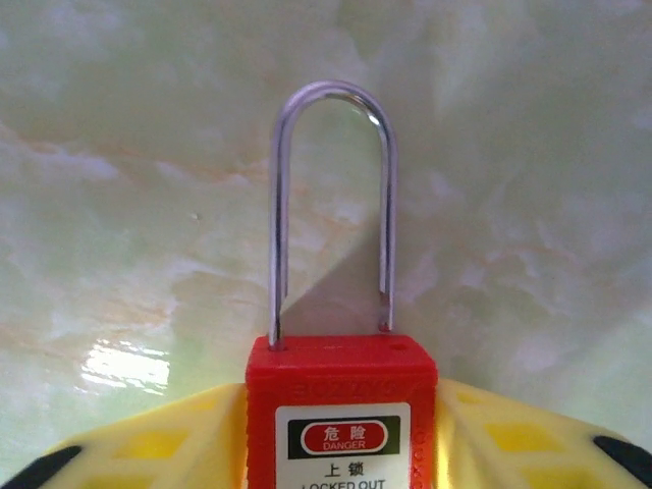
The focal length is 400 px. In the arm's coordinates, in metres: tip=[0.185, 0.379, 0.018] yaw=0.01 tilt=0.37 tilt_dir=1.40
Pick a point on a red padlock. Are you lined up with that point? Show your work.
Red padlock: pixel (341, 408)
Where the gripper would land: (336, 400)
Gap right in the picture ~ 0.000 m
Gap up in the picture ~ 0.006 m, after correcting for the viewing angle (in raw pixels, the point is below the landing spot)
Picture right, in the arm's axes = (cos(yaw), sin(yaw)) = (cos(0.01), sin(0.01)) = (1.000, 0.010)
Picture up, in the arm's axes = (-sin(yaw), cos(yaw)) = (-0.010, 1.000)
Move = gap right * picture right + gap up * picture up = 0.000 * (1.000, 0.010) + 0.006 * (-0.010, 1.000) = (0.000, 0.006) m
Target = tip + move = (0.185, 0.379) + (0.000, 0.006) = (0.185, 0.385) m
Distance to move = sqrt(0.000**2 + 0.006**2) = 0.006 m
Lined up (within 0.02 m)? 0.006 < 0.02, so yes
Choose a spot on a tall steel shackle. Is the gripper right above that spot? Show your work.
Tall steel shackle: pixel (331, 204)
Where the gripper would land: (336, 400)
Gap right in the picture ~ 0.001 m
Gap up in the picture ~ 0.046 m
Picture right, in the arm's axes = (cos(yaw), sin(yaw)) = (cos(0.01), sin(0.01)) = (1.000, 0.010)
Picture up, in the arm's axes = (-sin(yaw), cos(yaw)) = (-0.010, 1.000)
Move = gap right * picture right + gap up * picture up = 0.001 * (1.000, 0.010) + 0.046 * (-0.010, 1.000) = (0.001, 0.046) m
Target = tip + move = (0.185, 0.379) + (0.001, 0.046) = (0.186, 0.425) m
Distance to move = sqrt(0.001**2 + 0.046**2) = 0.046 m
Lined up (within 0.02 m)? 0.046 >= 0.02, so no
